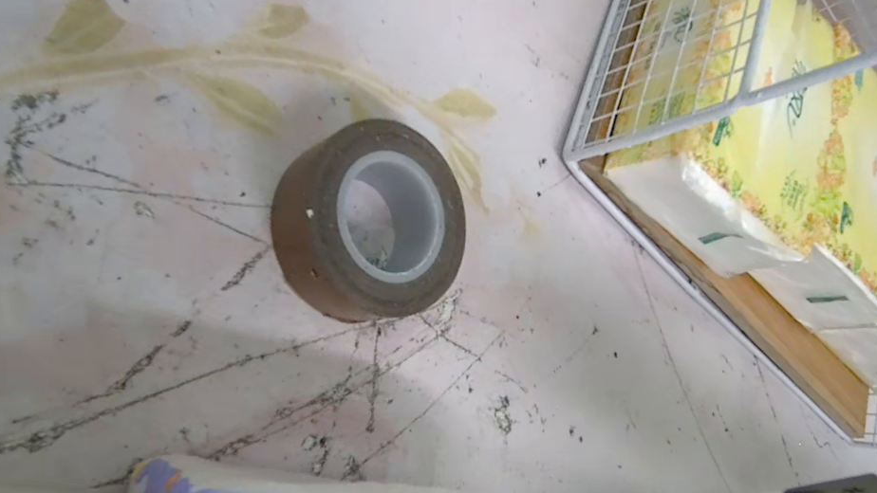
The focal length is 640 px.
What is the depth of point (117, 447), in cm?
16.6
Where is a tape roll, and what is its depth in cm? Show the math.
Location: (368, 210)
Endpoints: (272, 230), (463, 209)
Apparent size = √((463 - 272)² + (230 - 209)²) = 192 px
Actual size ≈ 6.0 cm
Depth = focal length · actual size / apparent size = 640 · 6.0 / 192 = 20.0 cm
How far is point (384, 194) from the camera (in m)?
0.197
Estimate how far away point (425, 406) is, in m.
0.225
